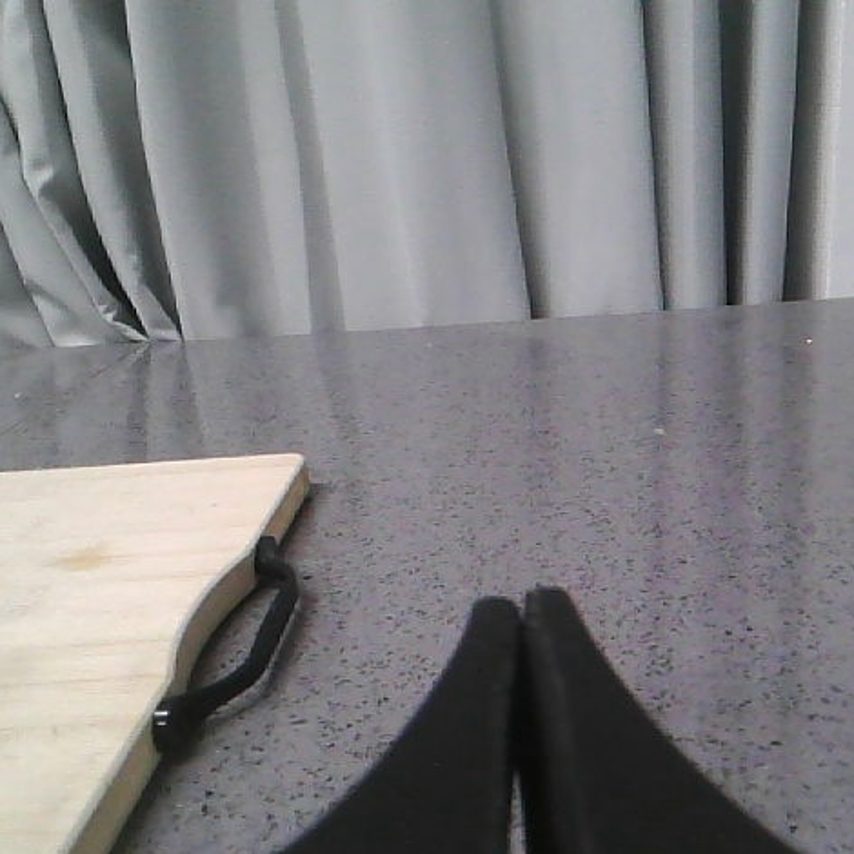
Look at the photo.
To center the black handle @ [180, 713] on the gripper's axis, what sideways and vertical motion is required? 3.9 inches left; 3.9 inches down
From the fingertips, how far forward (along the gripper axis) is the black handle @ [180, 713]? about 4.5 inches
